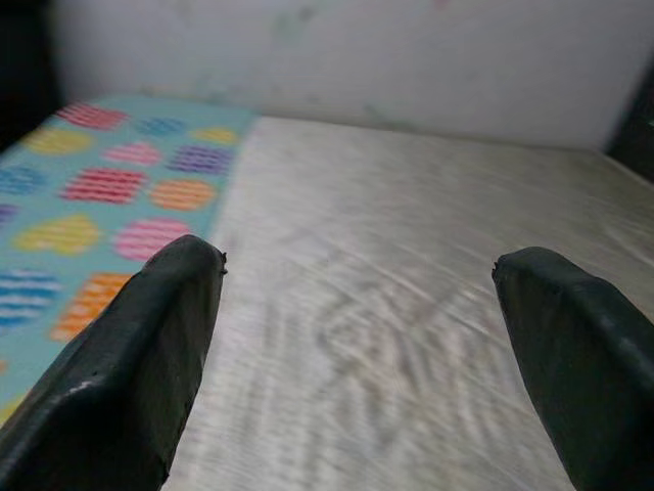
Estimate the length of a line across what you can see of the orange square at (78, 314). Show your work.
True span: about 13.2 cm
Opposite edges: (58, 340), (113, 273)
Span in pixels = sqrt((113 - 58)^2 + (340 - 273)^2) = 87 px
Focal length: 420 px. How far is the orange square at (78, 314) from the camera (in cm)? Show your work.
Distance = focal length * true span / span in pixels = 420 * 13.2 / 87 = 63.7 cm
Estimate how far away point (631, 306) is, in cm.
7.0
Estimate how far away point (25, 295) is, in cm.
60.7
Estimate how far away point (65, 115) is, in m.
1.116
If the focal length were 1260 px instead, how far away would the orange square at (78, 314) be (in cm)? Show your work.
Distance = focal length * true span / span in pixels = 1260 * 13.2 / 87 = 191.2 cm
